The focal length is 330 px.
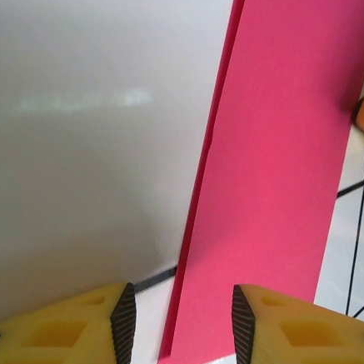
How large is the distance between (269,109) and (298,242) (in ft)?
0.21

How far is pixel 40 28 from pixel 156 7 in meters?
0.03

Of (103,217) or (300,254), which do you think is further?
(300,254)

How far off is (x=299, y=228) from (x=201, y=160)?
0.07 meters

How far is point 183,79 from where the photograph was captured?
93 millimetres

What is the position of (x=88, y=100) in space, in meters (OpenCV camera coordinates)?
(-0.022, -0.019, 0.077)

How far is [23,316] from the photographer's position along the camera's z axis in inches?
2.80

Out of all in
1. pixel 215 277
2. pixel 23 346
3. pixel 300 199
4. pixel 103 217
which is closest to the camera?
pixel 23 346

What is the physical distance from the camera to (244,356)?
0.08 m

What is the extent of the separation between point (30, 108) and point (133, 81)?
0.086 feet

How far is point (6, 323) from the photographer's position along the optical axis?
0.07m

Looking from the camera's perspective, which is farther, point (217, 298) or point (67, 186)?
point (217, 298)

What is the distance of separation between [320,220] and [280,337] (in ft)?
0.35

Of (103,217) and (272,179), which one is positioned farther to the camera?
(272,179)

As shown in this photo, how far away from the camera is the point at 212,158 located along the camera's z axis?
0.11m

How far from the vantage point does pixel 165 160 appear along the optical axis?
0.311 feet

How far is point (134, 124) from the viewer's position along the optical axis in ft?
0.28

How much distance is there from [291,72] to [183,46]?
52 millimetres

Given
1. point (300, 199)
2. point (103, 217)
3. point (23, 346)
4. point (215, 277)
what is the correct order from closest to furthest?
point (23, 346) → point (103, 217) → point (215, 277) → point (300, 199)

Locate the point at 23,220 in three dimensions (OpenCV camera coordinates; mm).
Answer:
(-36, 9, 73)

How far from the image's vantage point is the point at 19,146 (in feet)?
0.23

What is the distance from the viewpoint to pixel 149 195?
0.307ft

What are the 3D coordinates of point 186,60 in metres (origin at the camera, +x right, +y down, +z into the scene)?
(0.001, -0.034, 0.092)
